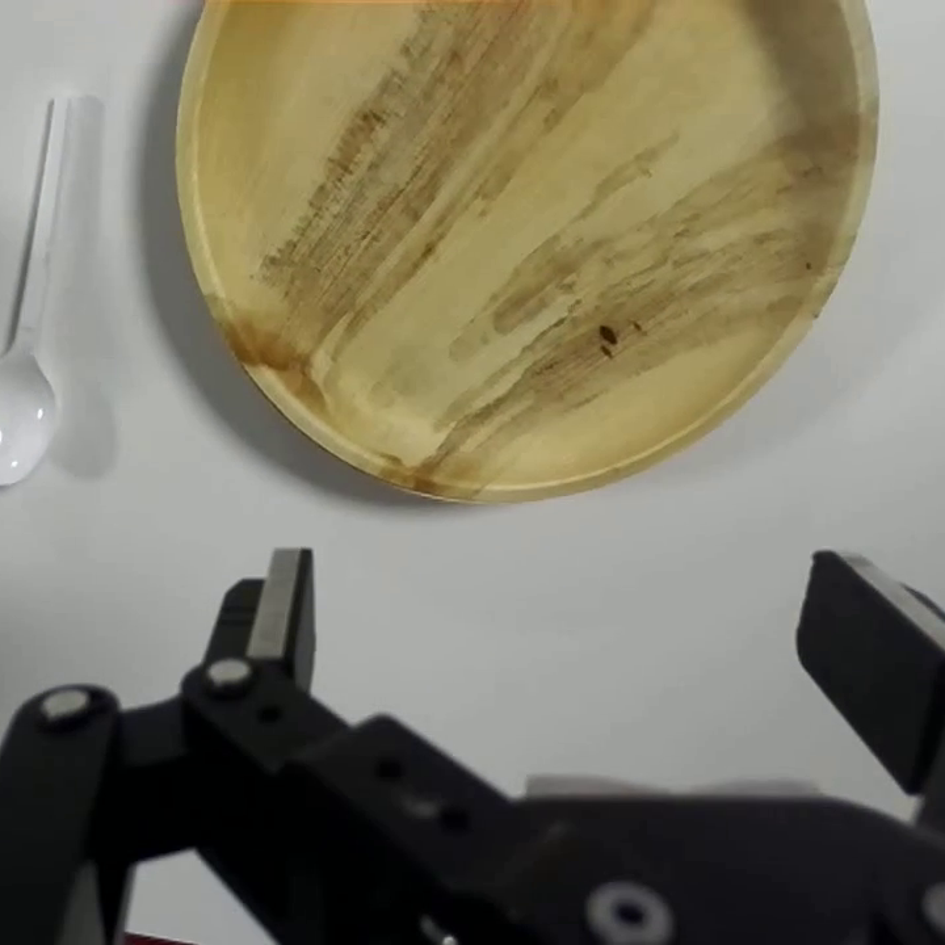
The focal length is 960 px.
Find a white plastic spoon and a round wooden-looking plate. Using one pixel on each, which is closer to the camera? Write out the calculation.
White plastic spoon: pixel (11, 419), depth: about 42.5 cm
Round wooden-looking plate: pixel (549, 236), depth: about 37.9 cm
Depths: 37.9 < 42.5
Closer to the camera: round wooden-looking plate
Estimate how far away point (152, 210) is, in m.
0.395
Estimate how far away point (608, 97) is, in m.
0.356
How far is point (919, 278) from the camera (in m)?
0.433
